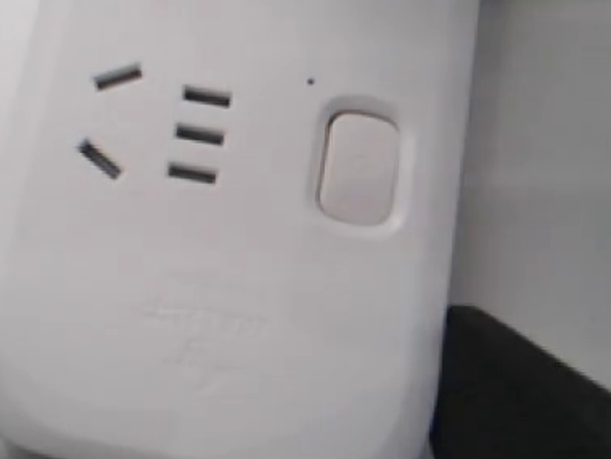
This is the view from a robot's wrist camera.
### From this photo, how wide is the switch at pixel (360, 157), in centimetres? Roughly is fine. Spell it out.
one centimetre

### What's the z-distance of the power strip from the camera, in centimetres? Roughly is fine. Spell it out.
eleven centimetres

